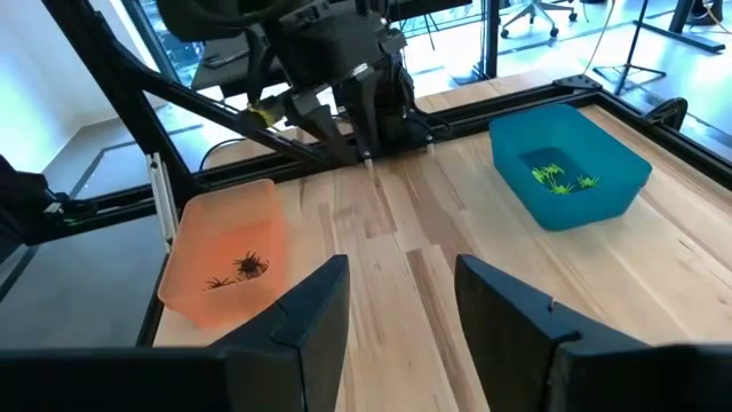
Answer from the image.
**Question:** distance from camera to pixel [153, 31]? Tell me briefly.
**Answer:** Close to 3181 mm.

**Question:** How far away from the viewer does pixel [452, 261] sit? Tell me briefly.
**Answer:** About 448 mm from the camera.

**Question:** How far into the scene is pixel [714, 331], counting from the camera? Tell me briefly.
**Answer:** About 337 mm.

**Question:** whether pixel [421, 153] is farther from the viewer than pixel [33, 68]
**Answer:** No.

